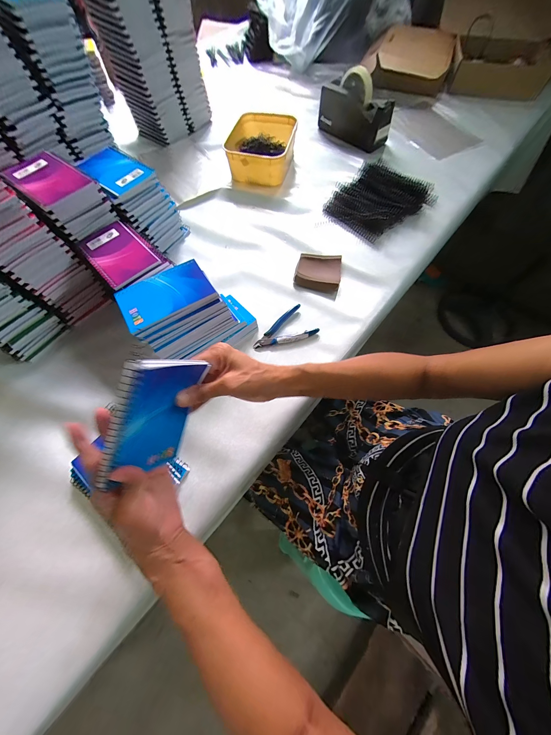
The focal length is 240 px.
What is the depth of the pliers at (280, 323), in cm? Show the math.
Opposite edges: (253, 346), (299, 309)
Real size across the view ~ 10.7 cm
Size in pixels = sqrt((299 - 253)**2 + (346 - 309)**2) = 59 px
Depth = focal length * real size / size in pixels = 240 * 10.7 / 59 = 43.5 cm
